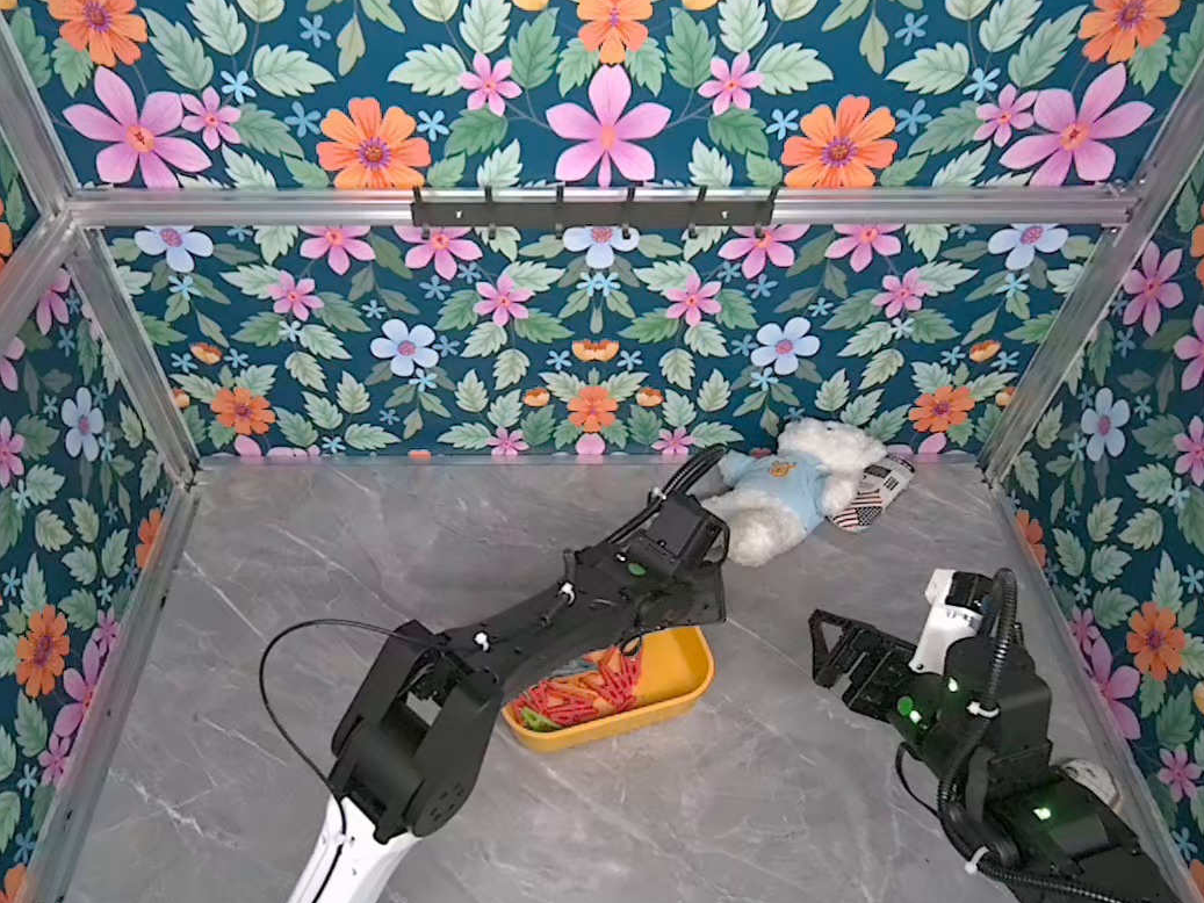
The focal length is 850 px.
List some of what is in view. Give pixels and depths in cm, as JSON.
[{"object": "patterned pouch near bear", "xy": [881, 481], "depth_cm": 115.9}, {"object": "black hook rail", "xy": [434, 210], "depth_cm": 93.4}]
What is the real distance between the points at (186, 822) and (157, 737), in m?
0.113
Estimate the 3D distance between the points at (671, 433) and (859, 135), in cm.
45.3
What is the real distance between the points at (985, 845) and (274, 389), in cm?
98.0
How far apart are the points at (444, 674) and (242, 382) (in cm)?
72.2
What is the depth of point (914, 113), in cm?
88.6
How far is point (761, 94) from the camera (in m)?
0.870
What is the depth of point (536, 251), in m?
1.024
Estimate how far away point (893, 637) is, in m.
0.709
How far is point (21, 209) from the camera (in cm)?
90.4
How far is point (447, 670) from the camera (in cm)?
60.3
